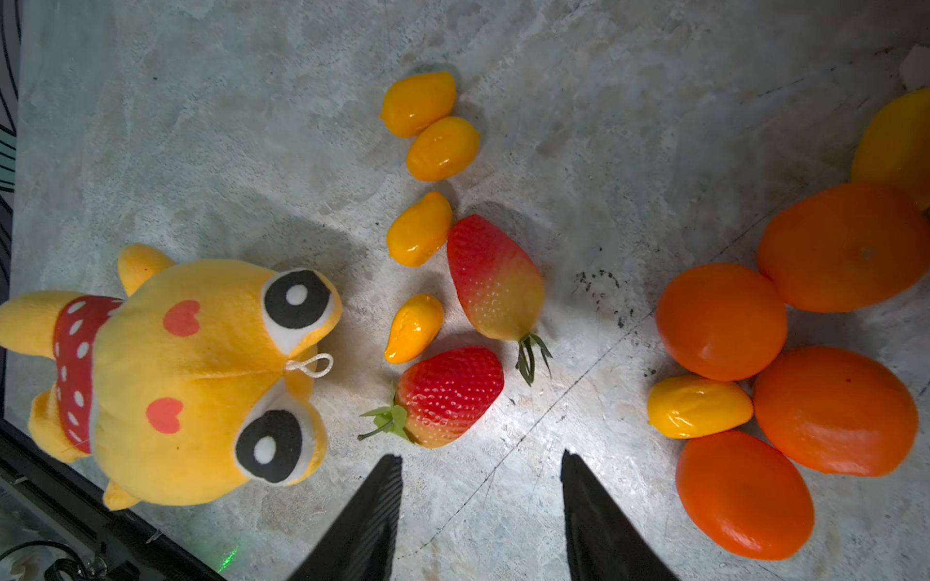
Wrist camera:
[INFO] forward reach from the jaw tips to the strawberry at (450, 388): 0.057 metres
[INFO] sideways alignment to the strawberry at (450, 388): 0.011 metres to the left
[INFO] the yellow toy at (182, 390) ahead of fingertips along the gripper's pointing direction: 0.041 metres
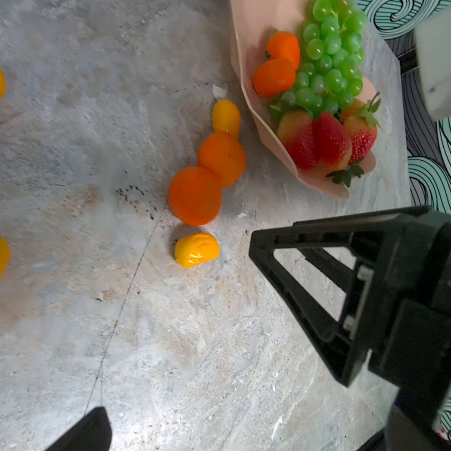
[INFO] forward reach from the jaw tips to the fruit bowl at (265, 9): 0.321 metres
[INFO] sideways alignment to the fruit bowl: 0.022 metres to the right
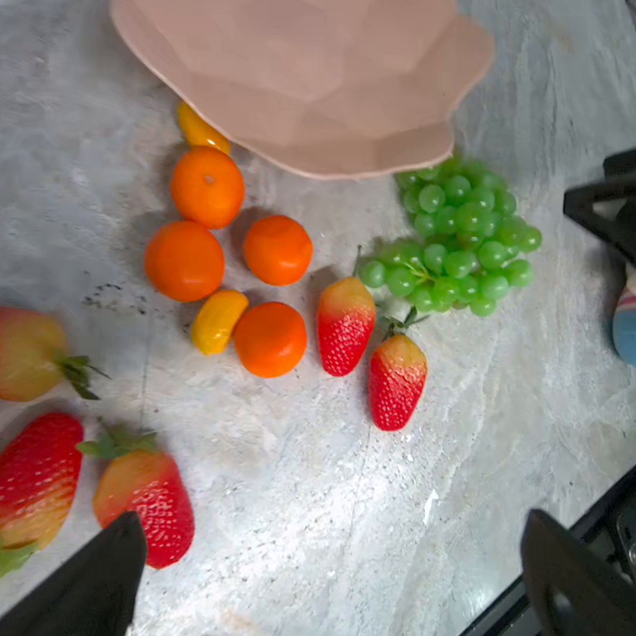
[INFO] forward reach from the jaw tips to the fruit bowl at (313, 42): 0.287 metres
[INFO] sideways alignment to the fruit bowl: 0.011 metres to the left
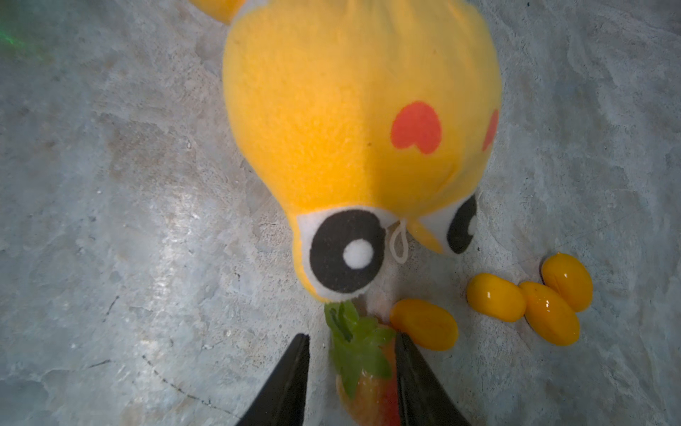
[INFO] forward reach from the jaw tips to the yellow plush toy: 0.010 metres
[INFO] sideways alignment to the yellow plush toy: 0.005 metres to the right
